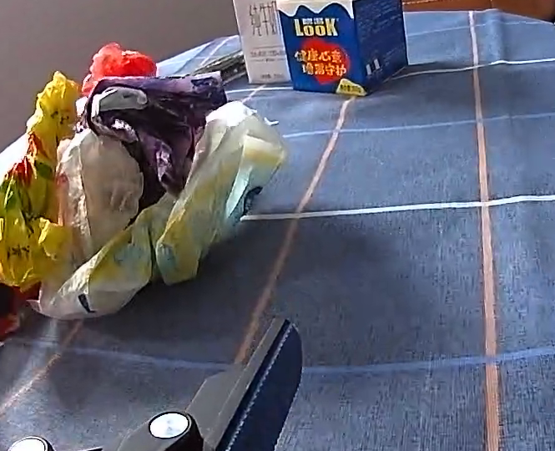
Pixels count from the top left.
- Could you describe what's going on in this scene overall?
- A surface is covered with a blue cloth patterned with white, light blue and orange lines. A colorful heap of plastic bags sits on the left, and a couple of printed cartons stand toward the back. Part of a dark gripper reaches in from the bottom edge.
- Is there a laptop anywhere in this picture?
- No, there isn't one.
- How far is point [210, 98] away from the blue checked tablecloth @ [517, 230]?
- around 14.3 centimetres
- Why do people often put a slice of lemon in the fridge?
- To help absorb bad smells
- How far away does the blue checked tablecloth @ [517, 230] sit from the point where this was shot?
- around 19.1 centimetres
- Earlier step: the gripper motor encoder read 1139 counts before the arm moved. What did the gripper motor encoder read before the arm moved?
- 1139 counts
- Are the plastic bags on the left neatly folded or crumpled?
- Crumpled
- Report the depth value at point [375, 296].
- around 18.8 centimetres
